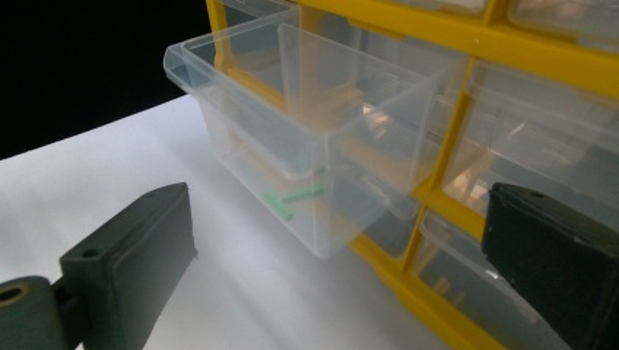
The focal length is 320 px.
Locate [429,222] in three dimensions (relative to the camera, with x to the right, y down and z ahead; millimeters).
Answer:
(81, 32, 211)

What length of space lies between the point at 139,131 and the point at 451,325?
450mm

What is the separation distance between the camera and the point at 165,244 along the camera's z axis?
7.6 cm

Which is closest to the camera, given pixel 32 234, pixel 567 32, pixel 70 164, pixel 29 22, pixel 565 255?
pixel 565 255

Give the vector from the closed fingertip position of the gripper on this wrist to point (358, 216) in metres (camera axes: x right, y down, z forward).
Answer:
(0.016, 0.015, 0.048)

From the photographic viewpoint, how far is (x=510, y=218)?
83 mm

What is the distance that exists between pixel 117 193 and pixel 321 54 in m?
0.305

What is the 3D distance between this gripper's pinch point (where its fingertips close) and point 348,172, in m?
0.021

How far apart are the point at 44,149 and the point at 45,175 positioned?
64 millimetres

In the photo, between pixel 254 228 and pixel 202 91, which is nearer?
pixel 202 91

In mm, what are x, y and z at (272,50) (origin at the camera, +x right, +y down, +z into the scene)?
(-24, -81, 207)

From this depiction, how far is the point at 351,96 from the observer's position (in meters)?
0.190

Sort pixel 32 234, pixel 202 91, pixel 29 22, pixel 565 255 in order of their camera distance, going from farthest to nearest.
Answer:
pixel 29 22 → pixel 32 234 → pixel 202 91 → pixel 565 255

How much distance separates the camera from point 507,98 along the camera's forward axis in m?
0.137

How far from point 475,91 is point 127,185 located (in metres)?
0.373

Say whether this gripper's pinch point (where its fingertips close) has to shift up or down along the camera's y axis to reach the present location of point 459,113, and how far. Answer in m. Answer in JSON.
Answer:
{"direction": "up", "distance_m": 0.038}

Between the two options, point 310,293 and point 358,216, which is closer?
point 358,216

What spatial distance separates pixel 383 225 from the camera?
0.843 ft

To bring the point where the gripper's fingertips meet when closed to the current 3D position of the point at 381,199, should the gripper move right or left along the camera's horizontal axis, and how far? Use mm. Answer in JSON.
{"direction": "right", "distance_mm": 30}

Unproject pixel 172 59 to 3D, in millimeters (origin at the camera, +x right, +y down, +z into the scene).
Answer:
(-71, -60, 164)

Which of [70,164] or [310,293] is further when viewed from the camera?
[70,164]

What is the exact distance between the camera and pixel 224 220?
332 millimetres

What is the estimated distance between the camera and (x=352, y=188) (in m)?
0.141

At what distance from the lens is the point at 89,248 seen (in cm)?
6.0

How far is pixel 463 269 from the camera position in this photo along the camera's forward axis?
0.698ft

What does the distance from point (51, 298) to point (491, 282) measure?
222 mm

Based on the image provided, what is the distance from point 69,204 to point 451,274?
0.392 meters
